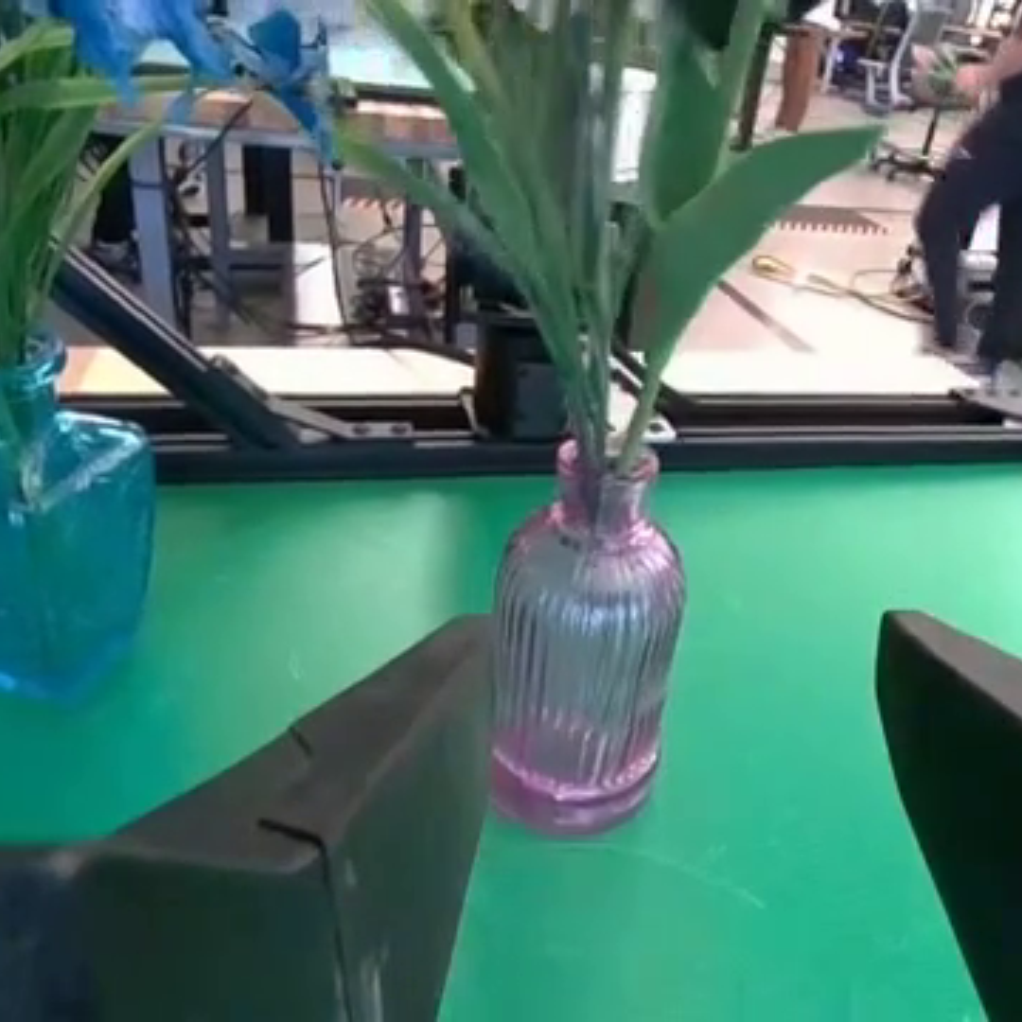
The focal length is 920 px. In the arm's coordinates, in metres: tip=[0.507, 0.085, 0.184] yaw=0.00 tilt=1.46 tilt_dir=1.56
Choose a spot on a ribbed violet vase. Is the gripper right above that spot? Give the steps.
Ribbed violet vase: pixel (589, 597)
Spot straight below the gripper: below the picture
Gap right in the picture ≈ -0.006 m
Gap up in the picture ≈ 0.122 m
Picture right, in the arm's axes = (cos(yaw), sin(yaw)) = (cos(0.00), sin(0.00)) = (1.000, 0.000)
Picture up, in the arm's axes = (-sin(yaw), cos(yaw)) = (0.000, 1.000)
Move = gap right · picture right + gap up · picture up = -0.006 · (1.000, 0.000) + 0.122 · (0.000, 1.000) = (-0.006, 0.122) m
Target = tip + move = (0.507, 0.085) + (-0.006, 0.122) = (0.501, 0.207) m
Distance to move = √((-0.006)² + 0.122²) = 0.122 m
Lined up (within 0.02 m)? 0.122 ≥ 0.02, so no
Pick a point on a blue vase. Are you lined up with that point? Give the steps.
Blue vase: pixel (4, 506)
Spot straight below the gripper: below the picture
Gap right in the picture ≈ -0.189 m
Gap up in the picture ≈ 0.165 m
Picture right, in the arm's axes = (cos(yaw), sin(yaw)) = (cos(0.00), sin(0.00)) = (1.000, 0.000)
Picture up, in the arm's axes = (-sin(yaw), cos(yaw)) = (0.000, 1.000)
Move = gap right · picture right + gap up · picture up = -0.189 · (1.000, 0.000) + 0.165 · (0.000, 1.000) = (-0.189, 0.165) m
Target = tip + move = (0.507, 0.085) + (-0.189, 0.165) = (0.318, 0.250) m
Distance to move = √((-0.189)² + 0.165²) = 0.251 m
Lined up (within 0.02 m)? 0.251 ≥ 0.02, so no
